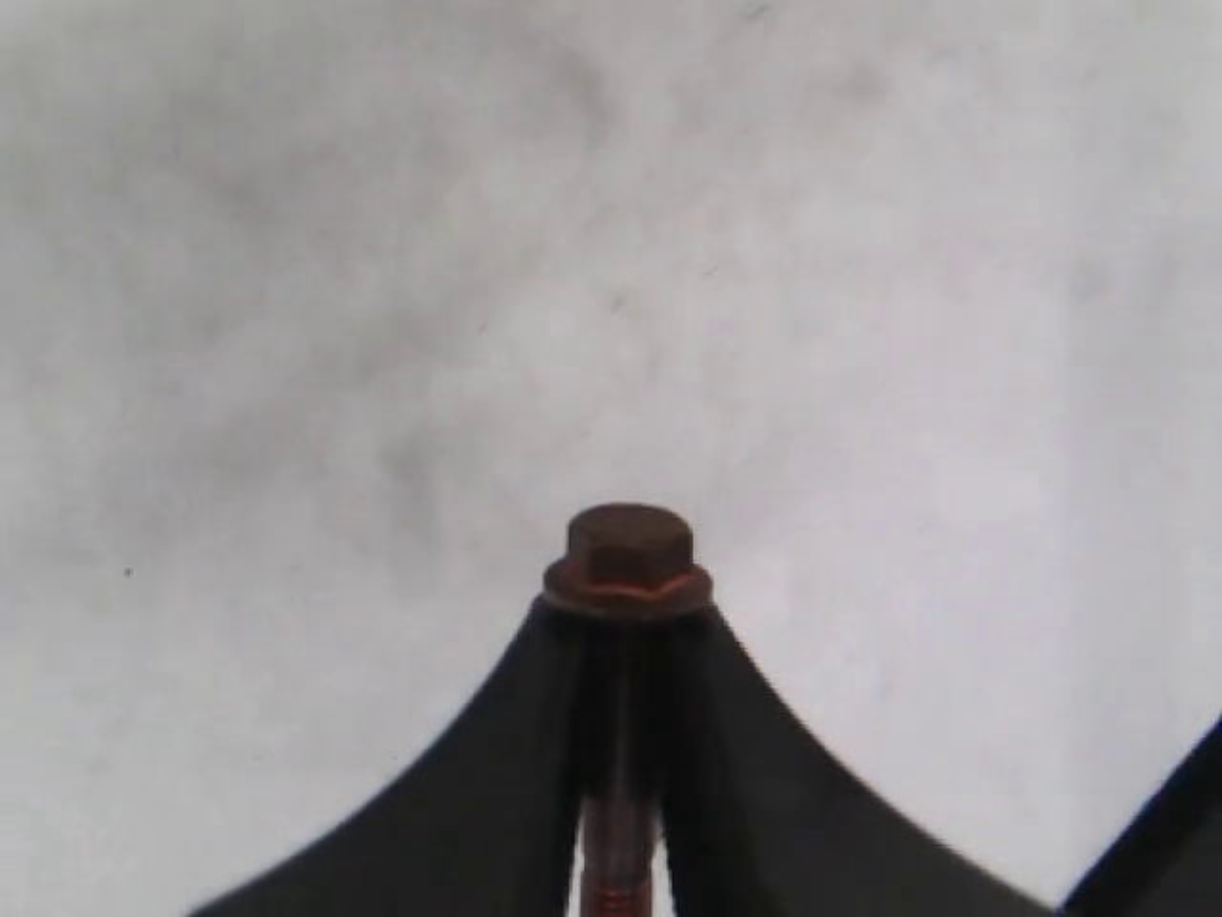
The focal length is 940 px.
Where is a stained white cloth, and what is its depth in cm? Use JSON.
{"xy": [384, 285], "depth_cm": 17.1}
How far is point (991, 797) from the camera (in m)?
0.243
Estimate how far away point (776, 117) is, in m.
0.202
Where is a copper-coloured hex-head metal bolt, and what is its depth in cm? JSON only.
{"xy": [631, 568], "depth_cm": 10.5}
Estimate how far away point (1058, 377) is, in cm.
24.3
